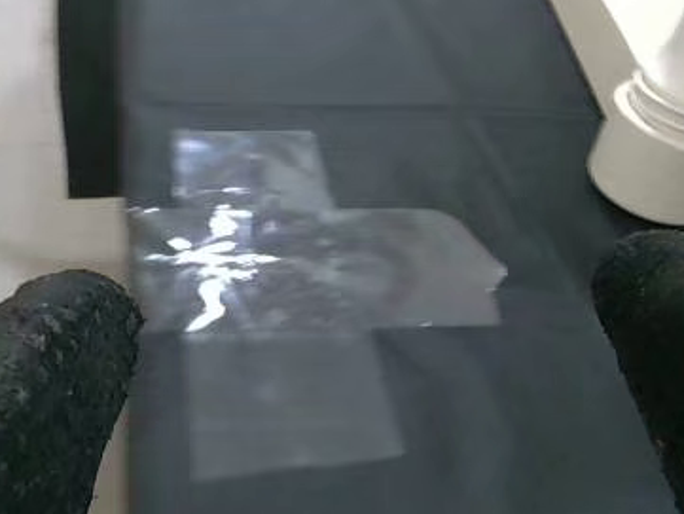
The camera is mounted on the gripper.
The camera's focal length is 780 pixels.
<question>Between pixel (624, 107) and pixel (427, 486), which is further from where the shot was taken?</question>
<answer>Pixel (624, 107) is the farther one.</answer>
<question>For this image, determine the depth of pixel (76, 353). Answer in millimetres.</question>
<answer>Around 82 mm.</answer>
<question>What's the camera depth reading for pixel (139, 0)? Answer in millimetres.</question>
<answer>Around 358 mm.</answer>
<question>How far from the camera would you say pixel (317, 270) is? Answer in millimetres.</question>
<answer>Around 248 mm.</answer>
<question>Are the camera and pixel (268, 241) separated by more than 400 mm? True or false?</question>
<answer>false</answer>
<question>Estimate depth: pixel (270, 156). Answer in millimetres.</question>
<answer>287 mm or so.</answer>
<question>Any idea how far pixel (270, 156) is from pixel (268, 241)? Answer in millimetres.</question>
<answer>That's roughly 46 mm.</answer>
